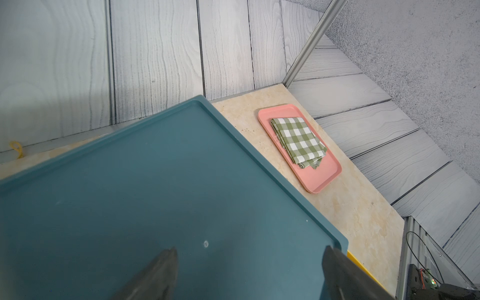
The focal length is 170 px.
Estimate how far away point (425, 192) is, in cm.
59.7
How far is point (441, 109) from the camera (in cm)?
50.4
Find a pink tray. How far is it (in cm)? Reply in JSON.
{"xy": [314, 179], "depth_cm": 51.5}
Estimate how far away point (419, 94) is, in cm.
52.4
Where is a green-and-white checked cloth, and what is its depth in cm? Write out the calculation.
Location: (305, 149)
Edge pixels: (280, 118), (318, 165)
Size in the image = sqrt((318 - 280)**2 + (165 - 118)**2) = 60 px
Actual size ~ 19.1 cm
Depth = focal length * actual size / size in the image = 170 * 19.1 / 60 = 54.1 cm
